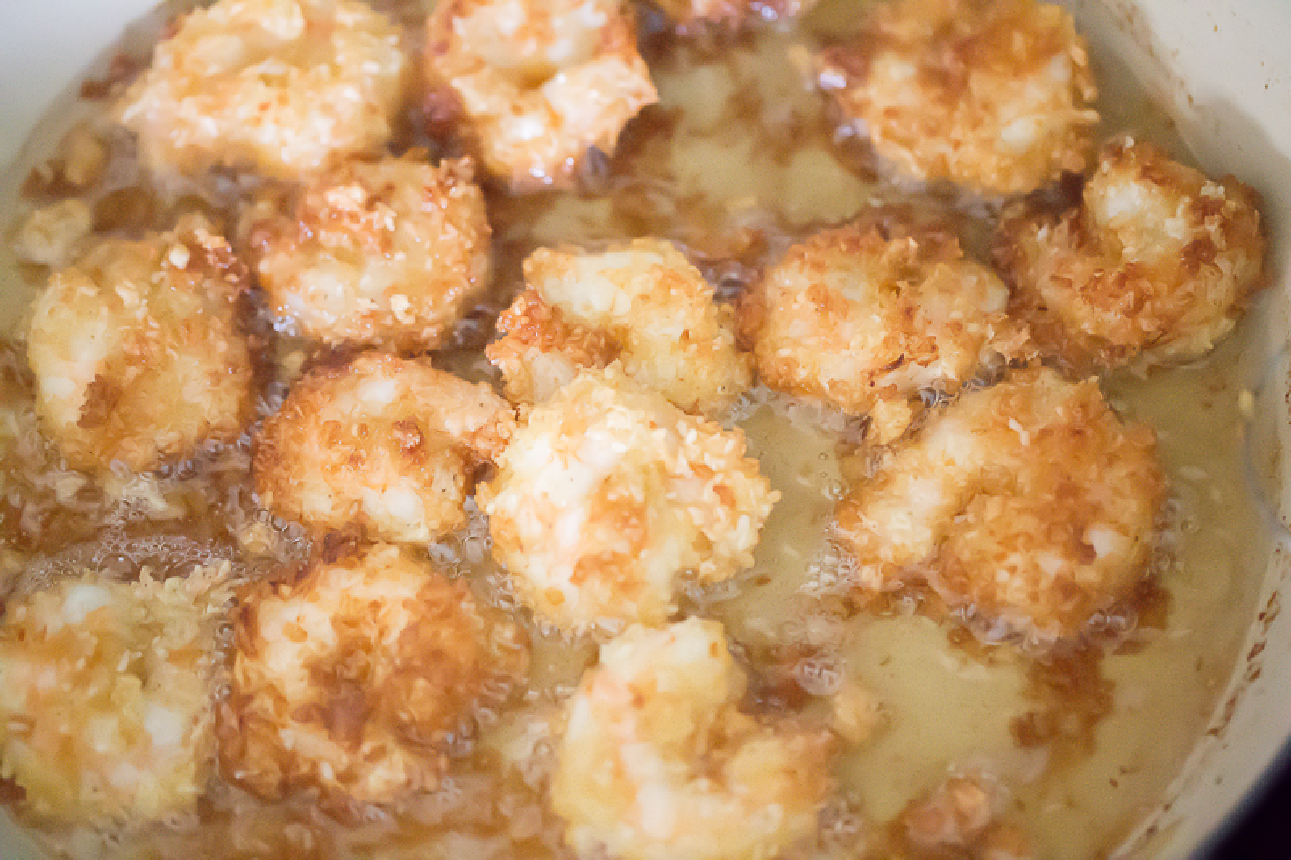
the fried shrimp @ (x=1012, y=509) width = 0.04 m
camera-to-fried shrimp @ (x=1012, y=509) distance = 0.19 m
